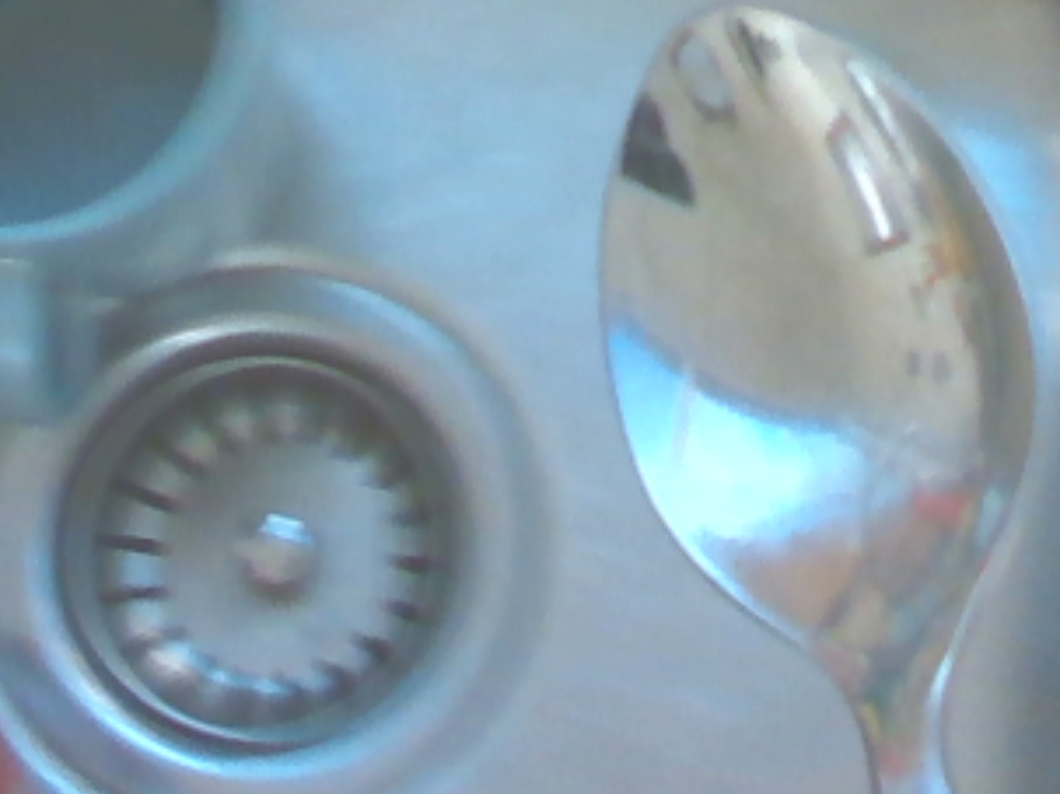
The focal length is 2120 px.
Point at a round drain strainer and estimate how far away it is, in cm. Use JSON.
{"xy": [257, 554], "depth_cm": 43.5}
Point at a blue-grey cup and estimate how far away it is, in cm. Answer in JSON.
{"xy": [22, 12], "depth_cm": 45.6}
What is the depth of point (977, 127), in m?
0.45
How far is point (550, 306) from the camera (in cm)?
44.3
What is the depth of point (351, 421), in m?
0.44
